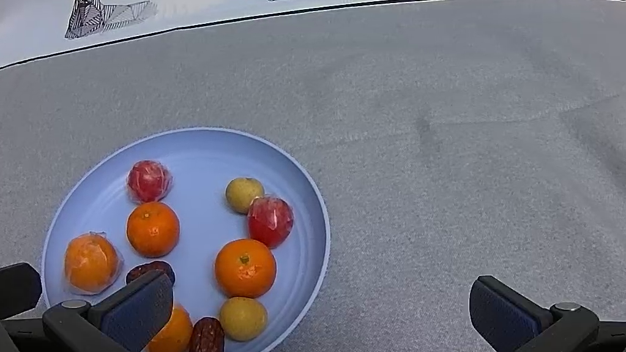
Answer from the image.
How wide does the hand have to open to take the small round yellow-brown fruit seen at (242, 315), in cm? Roughly is fine. Just the number. 3
Can you tell how far the small round yellow-brown fruit seen at (242, 315) is from the camera, in cm? Roughly is fine. Just the number. 26
How far into the scene is the light blue plate, counting from the camera, in cm? Roughly is fine. Just the number. 35
